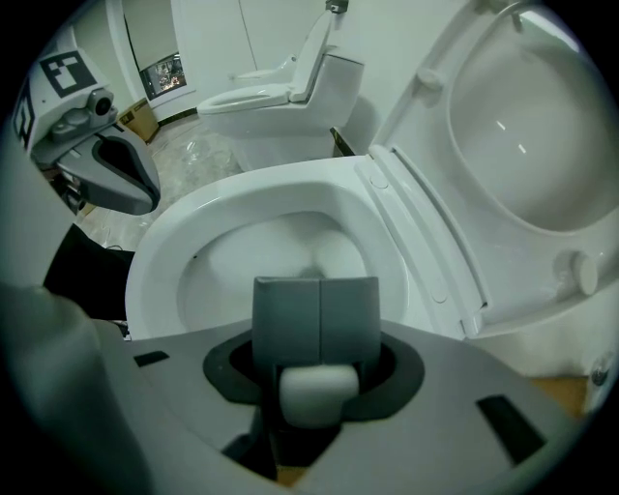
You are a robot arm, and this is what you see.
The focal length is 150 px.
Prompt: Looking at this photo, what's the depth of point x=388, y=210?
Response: Roughly 20.7 centimeters.

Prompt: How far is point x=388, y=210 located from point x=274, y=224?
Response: Roughly 22.5 centimeters.

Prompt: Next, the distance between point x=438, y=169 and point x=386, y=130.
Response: Roughly 12.8 centimeters.

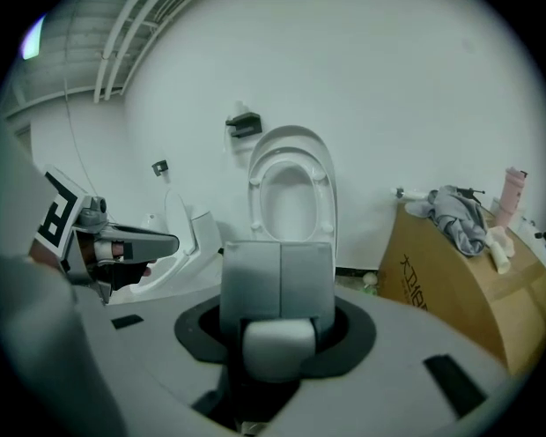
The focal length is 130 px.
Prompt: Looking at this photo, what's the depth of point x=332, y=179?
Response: Roughly 42.3 centimeters.

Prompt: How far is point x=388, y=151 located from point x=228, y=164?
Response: Roughly 93.5 centimeters.

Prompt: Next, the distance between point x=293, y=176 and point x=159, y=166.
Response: Roughly 149.4 centimeters.

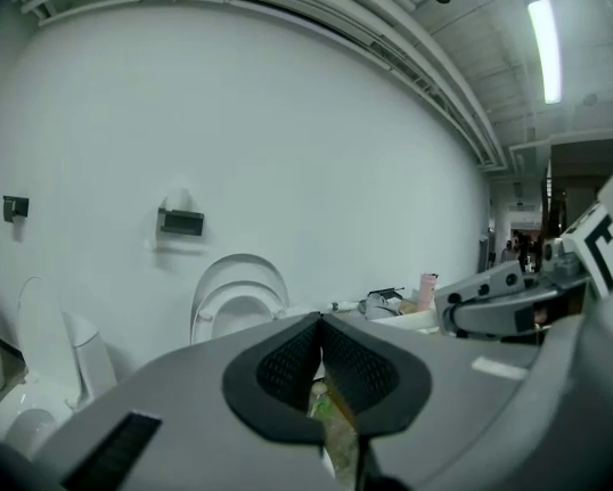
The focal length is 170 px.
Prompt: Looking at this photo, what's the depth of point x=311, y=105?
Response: Roughly 82.6 centimeters.

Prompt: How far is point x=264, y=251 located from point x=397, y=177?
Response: Roughly 107.4 centimeters.

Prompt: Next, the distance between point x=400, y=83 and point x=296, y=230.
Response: Roughly 175.8 centimeters.

